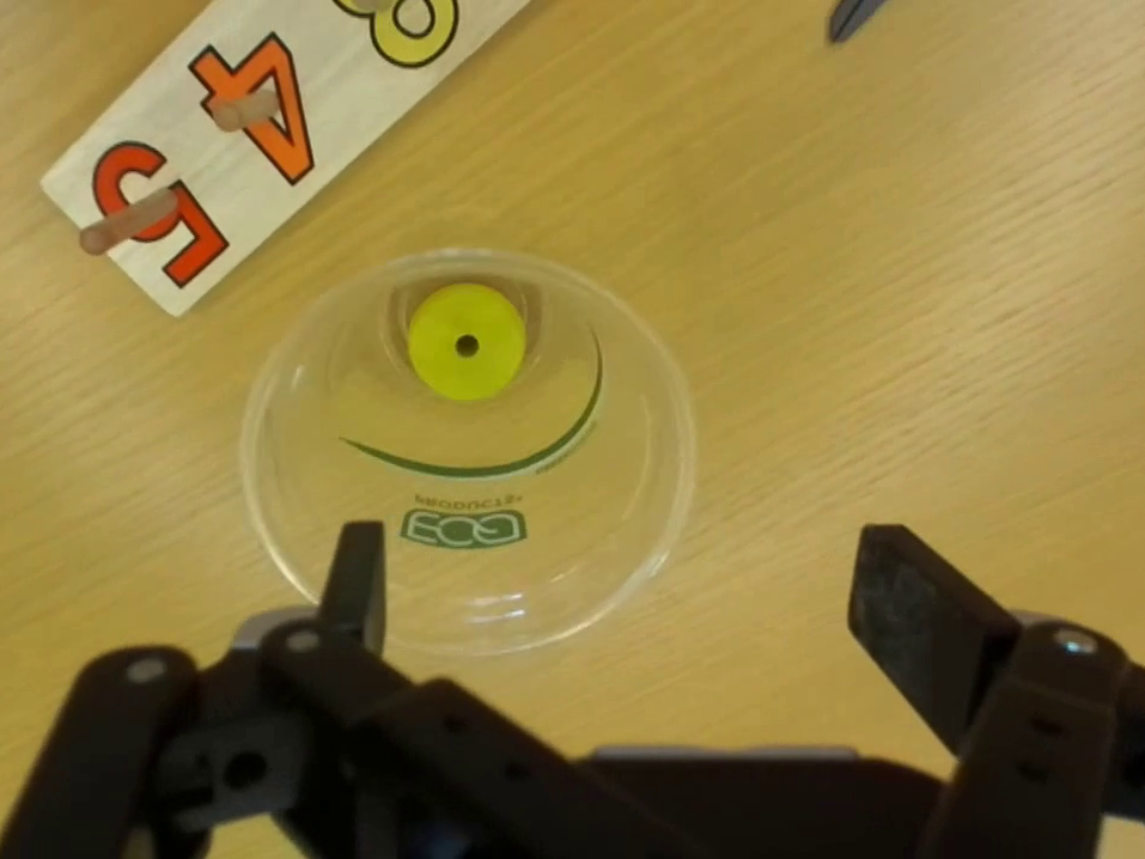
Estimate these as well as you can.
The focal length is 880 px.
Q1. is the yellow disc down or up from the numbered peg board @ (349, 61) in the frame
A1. Down.

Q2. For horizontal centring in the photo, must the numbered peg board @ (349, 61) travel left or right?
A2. Right.

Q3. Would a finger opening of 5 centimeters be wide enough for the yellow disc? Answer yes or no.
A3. Yes.

